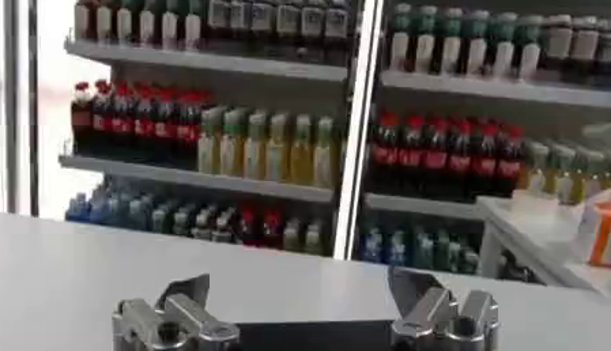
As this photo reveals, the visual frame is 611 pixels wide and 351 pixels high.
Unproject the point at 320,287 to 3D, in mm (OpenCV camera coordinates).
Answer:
(17, 130, 521)

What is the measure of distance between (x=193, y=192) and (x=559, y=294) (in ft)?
4.160

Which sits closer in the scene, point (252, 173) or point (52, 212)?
point (252, 173)

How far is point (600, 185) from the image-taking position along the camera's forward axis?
4.222 feet

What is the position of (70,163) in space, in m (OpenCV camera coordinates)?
(-0.759, -0.037, 1.422)

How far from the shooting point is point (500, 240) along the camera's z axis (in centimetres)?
105.8

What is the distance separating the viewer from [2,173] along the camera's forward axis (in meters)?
2.151

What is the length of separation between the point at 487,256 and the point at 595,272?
46.1 centimetres

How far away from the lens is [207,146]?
54.45 inches

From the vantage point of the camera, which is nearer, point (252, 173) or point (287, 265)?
point (287, 265)

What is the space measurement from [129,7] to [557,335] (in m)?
1.399

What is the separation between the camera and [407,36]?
1316 millimetres

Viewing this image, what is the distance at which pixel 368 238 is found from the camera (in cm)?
140.8

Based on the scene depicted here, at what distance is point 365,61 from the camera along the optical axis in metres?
1.181

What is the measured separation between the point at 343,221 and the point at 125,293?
0.859 metres

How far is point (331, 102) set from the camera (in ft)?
5.488

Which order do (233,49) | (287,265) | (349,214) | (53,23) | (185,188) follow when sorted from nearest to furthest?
(287,265)
(349,214)
(233,49)
(185,188)
(53,23)

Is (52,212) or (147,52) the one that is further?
(52,212)

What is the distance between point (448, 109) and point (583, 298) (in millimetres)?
1081

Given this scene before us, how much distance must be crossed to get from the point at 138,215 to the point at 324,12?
0.850 meters

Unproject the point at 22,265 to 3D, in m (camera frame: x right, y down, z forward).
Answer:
(-0.315, 0.101, 0.485)

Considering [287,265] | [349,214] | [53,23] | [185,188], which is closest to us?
[287,265]

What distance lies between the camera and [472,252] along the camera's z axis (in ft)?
4.462
